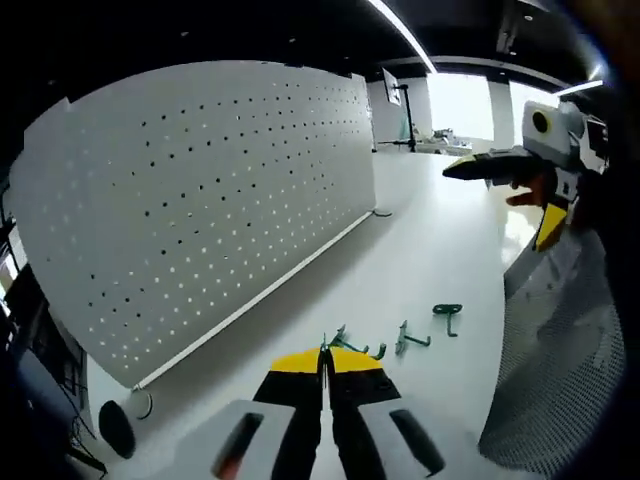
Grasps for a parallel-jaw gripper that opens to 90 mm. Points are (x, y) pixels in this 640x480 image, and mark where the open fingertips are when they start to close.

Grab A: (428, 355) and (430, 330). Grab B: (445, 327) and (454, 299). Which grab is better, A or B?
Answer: B

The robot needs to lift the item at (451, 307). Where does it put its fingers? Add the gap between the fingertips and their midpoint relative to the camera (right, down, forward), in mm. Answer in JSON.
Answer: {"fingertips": [[420, 312], [470, 311]], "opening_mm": 79, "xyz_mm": [173, 89, 250]}

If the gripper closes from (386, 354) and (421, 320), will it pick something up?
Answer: No

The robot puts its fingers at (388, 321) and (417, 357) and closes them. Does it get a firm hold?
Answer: Yes

